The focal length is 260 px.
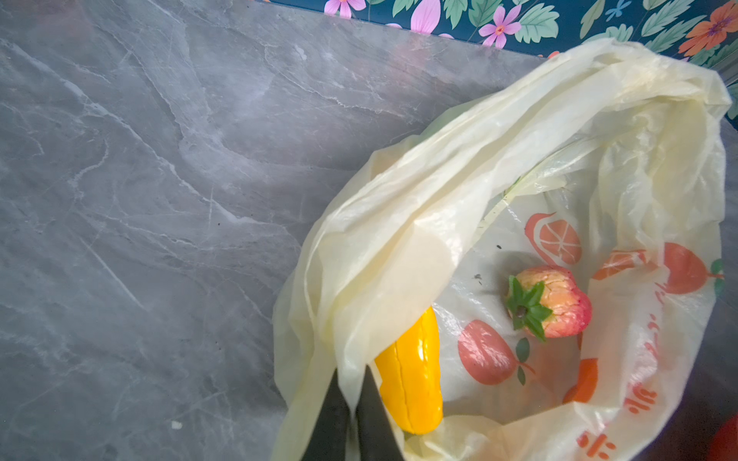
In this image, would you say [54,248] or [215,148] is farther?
[215,148]

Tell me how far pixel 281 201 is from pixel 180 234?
0.243 ft

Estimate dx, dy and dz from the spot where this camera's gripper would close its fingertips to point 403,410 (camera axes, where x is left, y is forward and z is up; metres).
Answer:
(-0.026, 0.039, -0.035)

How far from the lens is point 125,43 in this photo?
0.243 meters

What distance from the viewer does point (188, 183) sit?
0.201 m

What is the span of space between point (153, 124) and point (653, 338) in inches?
15.43

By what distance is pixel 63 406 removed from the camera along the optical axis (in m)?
0.138

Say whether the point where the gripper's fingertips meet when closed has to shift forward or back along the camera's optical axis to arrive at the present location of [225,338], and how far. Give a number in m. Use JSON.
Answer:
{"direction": "forward", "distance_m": 0.072}

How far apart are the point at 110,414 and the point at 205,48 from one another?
294 mm

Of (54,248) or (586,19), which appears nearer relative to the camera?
(54,248)

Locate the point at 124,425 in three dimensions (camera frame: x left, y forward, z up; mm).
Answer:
(125, 140, -98)

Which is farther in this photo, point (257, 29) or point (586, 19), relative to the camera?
point (586, 19)

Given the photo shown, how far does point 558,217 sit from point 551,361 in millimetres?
137

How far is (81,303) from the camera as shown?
0.157 meters

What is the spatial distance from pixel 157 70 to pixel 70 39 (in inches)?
3.10

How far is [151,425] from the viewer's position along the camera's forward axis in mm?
142

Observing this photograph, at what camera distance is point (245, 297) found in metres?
0.178

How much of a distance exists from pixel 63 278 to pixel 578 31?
2.219ft

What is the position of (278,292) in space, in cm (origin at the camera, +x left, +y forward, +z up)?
(5.4, 18.3, -4.0)

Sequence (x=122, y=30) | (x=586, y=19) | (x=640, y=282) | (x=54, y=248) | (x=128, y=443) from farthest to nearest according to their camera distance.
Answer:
(x=586, y=19) → (x=122, y=30) → (x=640, y=282) → (x=54, y=248) → (x=128, y=443)

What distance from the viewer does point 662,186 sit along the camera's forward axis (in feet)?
0.687

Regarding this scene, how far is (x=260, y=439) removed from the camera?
0.150m

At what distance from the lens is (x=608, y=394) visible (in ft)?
0.516

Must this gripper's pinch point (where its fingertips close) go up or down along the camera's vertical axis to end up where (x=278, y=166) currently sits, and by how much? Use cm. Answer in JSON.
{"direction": "up", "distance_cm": 10.5}

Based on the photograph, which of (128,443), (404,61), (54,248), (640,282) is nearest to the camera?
(128,443)

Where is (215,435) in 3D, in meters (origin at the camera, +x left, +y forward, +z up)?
(0.079, 0.146, -0.107)

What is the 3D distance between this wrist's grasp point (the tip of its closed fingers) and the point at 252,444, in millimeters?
101
